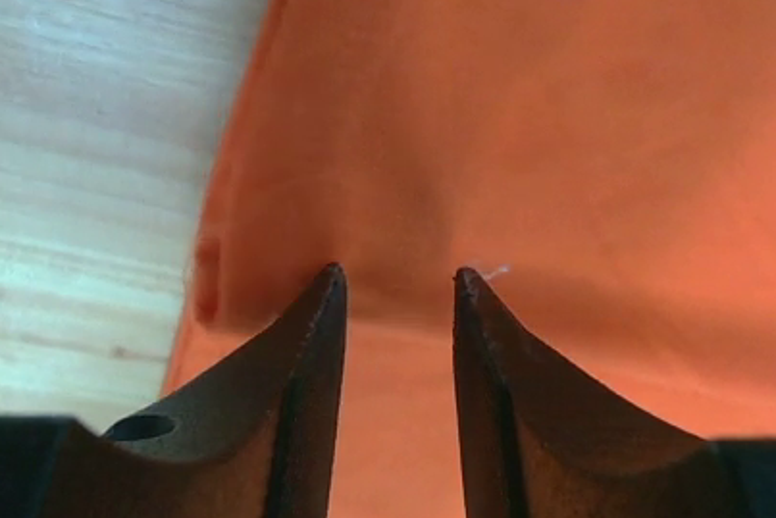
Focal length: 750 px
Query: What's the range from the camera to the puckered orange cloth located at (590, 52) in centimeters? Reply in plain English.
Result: It's 14.3 centimeters away.
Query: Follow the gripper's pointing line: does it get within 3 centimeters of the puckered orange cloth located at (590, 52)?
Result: No
